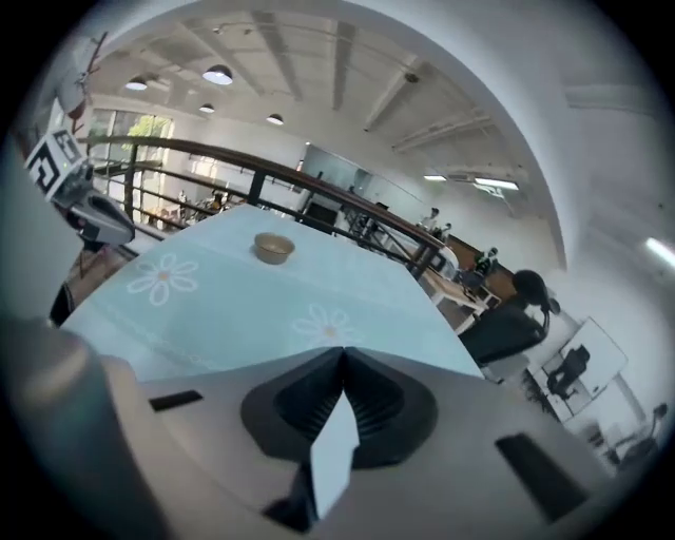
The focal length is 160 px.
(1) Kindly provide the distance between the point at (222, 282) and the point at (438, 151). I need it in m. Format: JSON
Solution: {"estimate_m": 5.875}
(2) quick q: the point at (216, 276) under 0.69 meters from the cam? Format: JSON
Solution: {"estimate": true}
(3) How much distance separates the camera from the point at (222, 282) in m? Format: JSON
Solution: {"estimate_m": 0.289}
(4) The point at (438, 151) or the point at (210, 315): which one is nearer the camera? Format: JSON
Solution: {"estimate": "point at (210, 315)"}
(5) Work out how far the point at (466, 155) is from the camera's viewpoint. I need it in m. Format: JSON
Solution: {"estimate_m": 3.028}
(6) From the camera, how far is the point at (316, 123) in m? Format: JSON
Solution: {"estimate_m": 4.448}
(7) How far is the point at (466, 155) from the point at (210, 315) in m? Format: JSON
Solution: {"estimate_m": 5.388}
